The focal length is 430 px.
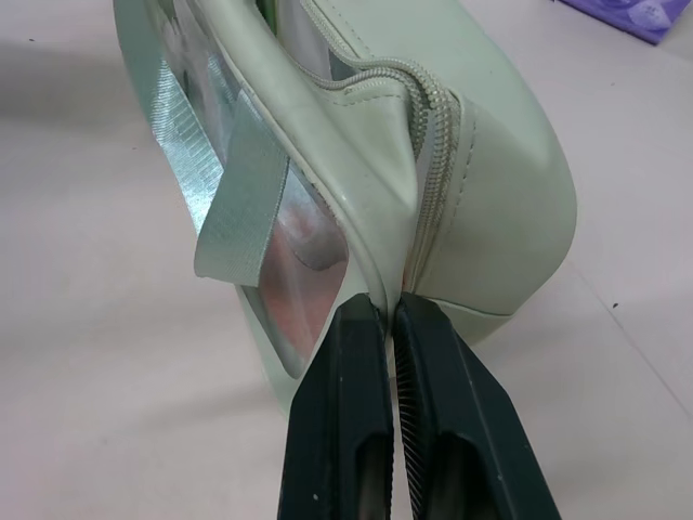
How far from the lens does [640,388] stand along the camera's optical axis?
22.7 centimetres

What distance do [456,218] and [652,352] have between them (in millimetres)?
210

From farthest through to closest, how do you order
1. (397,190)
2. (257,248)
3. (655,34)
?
(655,34)
(257,248)
(397,190)

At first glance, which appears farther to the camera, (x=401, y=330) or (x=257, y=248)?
(x=257, y=248)

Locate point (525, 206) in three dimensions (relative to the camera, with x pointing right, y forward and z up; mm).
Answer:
(47, 107, 14)

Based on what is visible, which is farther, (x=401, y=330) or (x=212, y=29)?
(x=212, y=29)

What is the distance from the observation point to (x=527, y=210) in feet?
0.354

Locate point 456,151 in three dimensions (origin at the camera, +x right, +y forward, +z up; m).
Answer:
(0.025, 0.093, 0.024)

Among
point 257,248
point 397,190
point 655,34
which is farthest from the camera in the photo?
point 655,34

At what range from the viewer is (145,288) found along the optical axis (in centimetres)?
22.5

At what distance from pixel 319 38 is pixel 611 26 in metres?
0.453

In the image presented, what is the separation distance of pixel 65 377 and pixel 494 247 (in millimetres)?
199

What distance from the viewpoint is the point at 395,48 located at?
0.340ft

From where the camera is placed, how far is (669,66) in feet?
1.277

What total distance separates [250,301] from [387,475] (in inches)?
6.74

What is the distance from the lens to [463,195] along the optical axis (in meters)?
0.099

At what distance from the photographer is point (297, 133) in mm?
93

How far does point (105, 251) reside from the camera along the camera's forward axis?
0.233m

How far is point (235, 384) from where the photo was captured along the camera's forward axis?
8.07 inches

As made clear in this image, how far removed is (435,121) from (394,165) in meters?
0.012

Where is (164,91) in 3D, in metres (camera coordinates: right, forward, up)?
(-0.079, 0.190, 0.076)

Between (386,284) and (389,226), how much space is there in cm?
1.2

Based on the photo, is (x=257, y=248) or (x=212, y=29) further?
(x=257, y=248)
